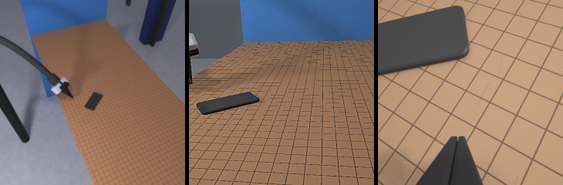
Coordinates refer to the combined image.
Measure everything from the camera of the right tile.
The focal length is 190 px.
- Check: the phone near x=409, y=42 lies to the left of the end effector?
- Yes.
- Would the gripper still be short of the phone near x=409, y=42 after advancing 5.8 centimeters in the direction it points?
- Yes.
